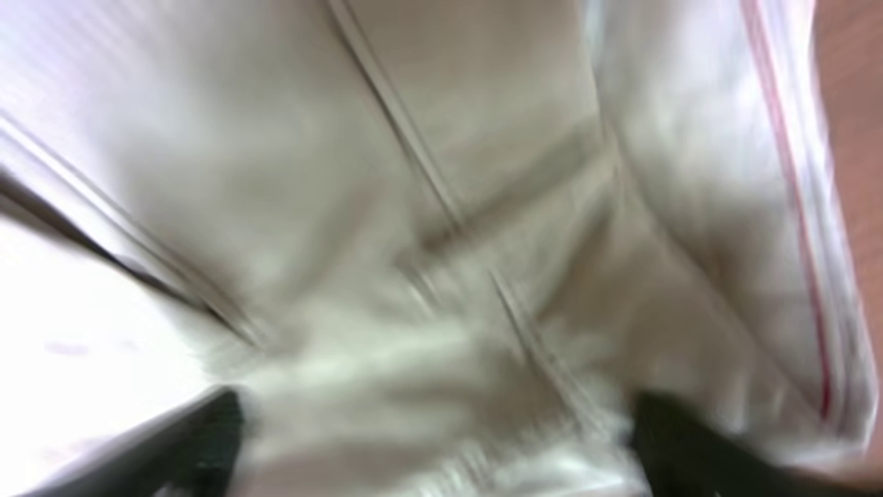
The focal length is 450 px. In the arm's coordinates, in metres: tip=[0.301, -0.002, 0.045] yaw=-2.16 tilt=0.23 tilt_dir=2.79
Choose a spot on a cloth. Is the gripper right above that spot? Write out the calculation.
Cloth: pixel (461, 192)
Going straight down, the gripper lands at: (428, 255)
Gap right in the picture ≈ 0.010 m
Gap up in the picture ≈ 0.021 m
Picture right, in the arm's axes = (cos(yaw), sin(yaw)) = (cos(-2.16), sin(-2.16)) = (-0.556, -0.831)
Picture up, in the arm's axes = (-sin(yaw), cos(yaw)) = (0.831, -0.556)
Move = gap right × picture right + gap up × picture up = 0.010 × (-0.556, -0.831) + 0.021 × (0.831, -0.556) = (0.012, -0.020) m
Target = tip + move = (0.301, -0.002) + (0.012, -0.020) = (0.313, -0.022) m
Distance to move = √(0.012² + (-0.020)²) = 0.023 m
Lined up (within 0.02 m)? 0.023 ≥ 0.02, so no
